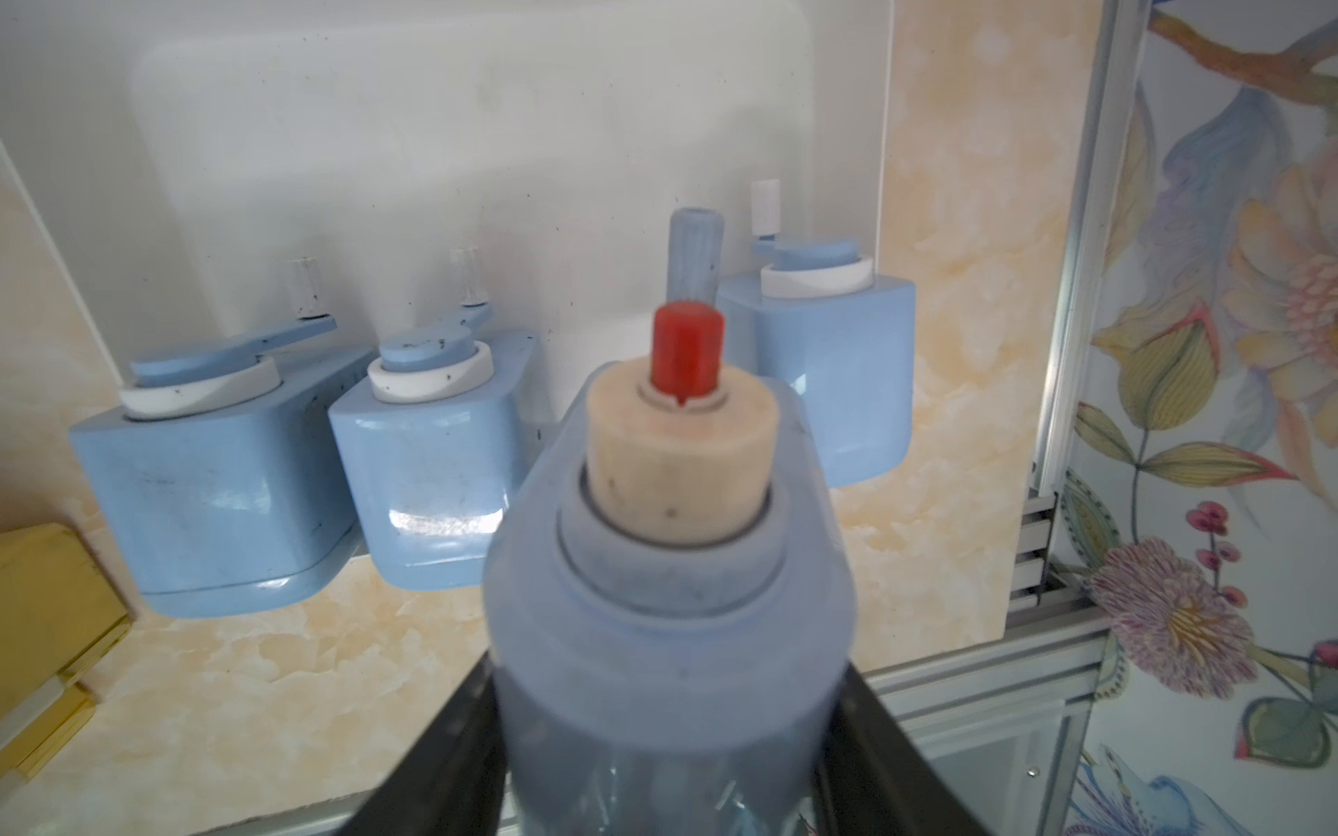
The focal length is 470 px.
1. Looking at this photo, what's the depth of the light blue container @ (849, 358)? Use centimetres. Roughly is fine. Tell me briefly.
15 cm from the camera.
